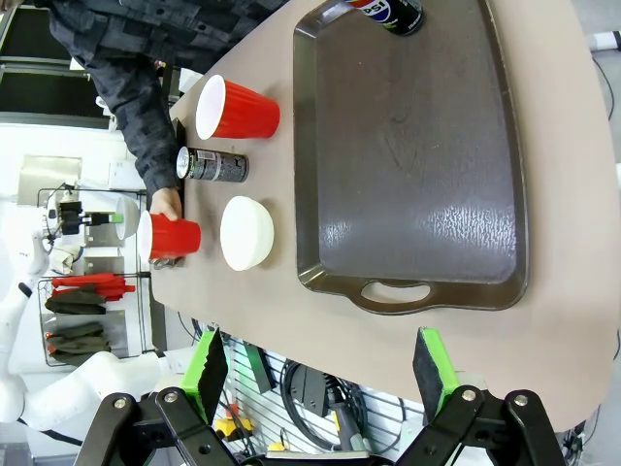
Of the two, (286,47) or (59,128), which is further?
(59,128)

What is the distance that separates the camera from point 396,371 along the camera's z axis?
36.5 centimetres

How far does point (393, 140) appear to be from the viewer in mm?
362

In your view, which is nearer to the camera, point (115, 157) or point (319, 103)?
point (319, 103)

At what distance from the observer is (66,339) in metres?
3.341

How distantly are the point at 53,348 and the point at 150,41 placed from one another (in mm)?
4057

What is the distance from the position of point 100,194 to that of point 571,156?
4324mm

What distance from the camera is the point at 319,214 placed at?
0.453 metres

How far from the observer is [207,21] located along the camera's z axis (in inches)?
23.00

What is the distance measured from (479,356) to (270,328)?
344 millimetres

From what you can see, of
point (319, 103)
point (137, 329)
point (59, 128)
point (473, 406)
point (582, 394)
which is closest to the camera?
point (473, 406)

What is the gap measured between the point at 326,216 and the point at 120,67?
2.053 feet

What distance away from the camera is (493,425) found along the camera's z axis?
8.2 cm

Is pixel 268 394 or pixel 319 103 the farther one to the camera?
pixel 268 394

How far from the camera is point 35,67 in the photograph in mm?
2599

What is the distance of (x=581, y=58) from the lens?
205 mm

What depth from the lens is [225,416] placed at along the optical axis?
92.0 cm

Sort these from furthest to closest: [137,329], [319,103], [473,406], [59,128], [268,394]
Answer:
[137,329]
[59,128]
[268,394]
[319,103]
[473,406]

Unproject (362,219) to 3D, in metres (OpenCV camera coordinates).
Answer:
(0.054, -0.023, 0.398)

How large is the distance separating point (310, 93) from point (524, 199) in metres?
0.324

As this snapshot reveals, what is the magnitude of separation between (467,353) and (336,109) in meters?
0.324

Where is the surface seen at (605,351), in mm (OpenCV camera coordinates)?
(232, 89, 202)

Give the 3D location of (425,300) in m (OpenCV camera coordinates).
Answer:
(0.103, 0.056, 0.316)
